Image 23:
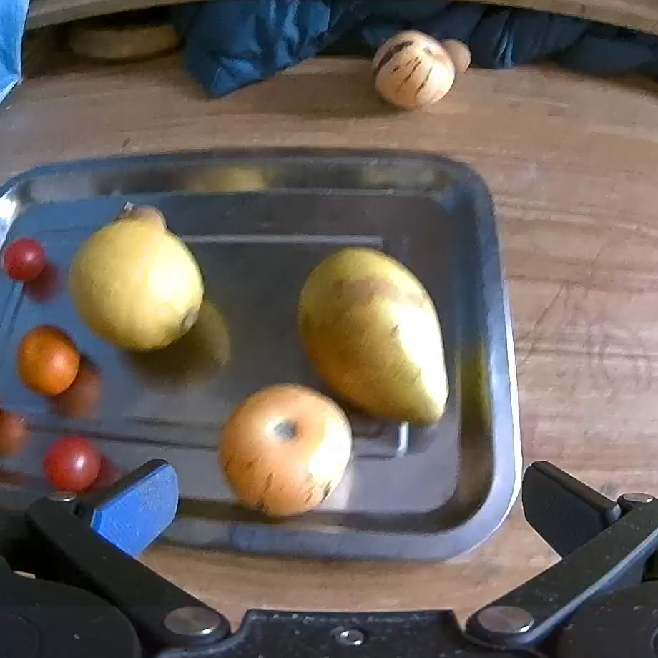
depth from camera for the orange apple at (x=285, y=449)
179 millimeters, roughly.

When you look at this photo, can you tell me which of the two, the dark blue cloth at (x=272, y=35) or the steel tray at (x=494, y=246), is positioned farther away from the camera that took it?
The dark blue cloth, it's more distant.

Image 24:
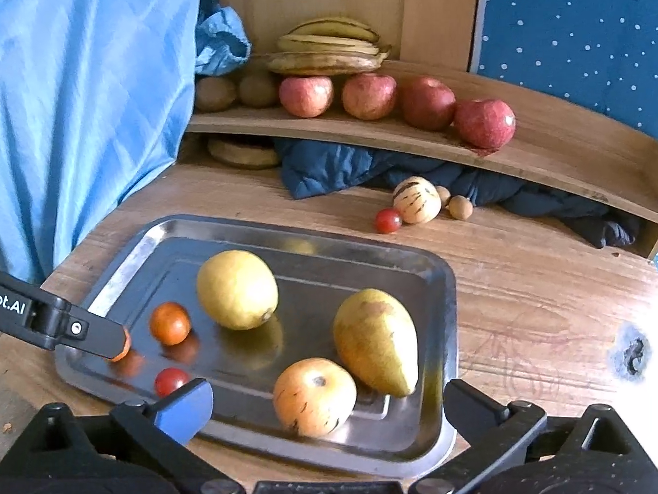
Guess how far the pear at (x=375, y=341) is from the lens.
I'd say 219 millimeters.

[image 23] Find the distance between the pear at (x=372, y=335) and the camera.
It's about 190 millimeters away.

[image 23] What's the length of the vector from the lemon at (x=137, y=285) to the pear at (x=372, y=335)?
Straight line: 98 millimeters.

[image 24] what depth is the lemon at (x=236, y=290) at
244 millimeters from the camera.

